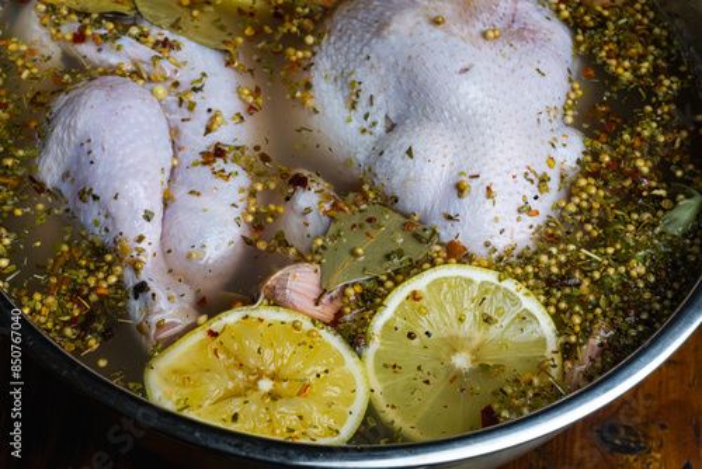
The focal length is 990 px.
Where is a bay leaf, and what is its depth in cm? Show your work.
Position in the image: (374, 245)
Endpoints: (322, 260), (435, 230)
Size in pixels = √((435 − 322)² + (260 − 230)²) = 117 px
True size ≈ 3.6 cm
Depth = focal length × true size ÷ size in pixels = 990 × 3.6 ÷ 117 = 30.5 cm
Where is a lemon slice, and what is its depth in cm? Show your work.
Position in the image: (263, 377)
Endpoints: (150, 362), (367, 391)
Size in pixels = √((367 − 150)² + (391 − 362)²) = 219 px
True size ≈ 6.1 cm
Depth = focal length × true size ÷ size in pixels = 990 × 6.1 ÷ 219 = 27.6 cm
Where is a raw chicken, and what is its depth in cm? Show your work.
Position in the image: (181, 166)
Endpoints: (122, 40), (195, 315)
Size in pixels = √((195 − 122)² + (315 − 40)²) = 285 px
True size ≈ 8.6 cm
Depth = focal length × true size ÷ size in pixels = 990 × 8.6 ÷ 285 = 29.9 cm
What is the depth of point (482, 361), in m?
0.287
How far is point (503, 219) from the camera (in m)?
0.300
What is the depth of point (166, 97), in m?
0.311
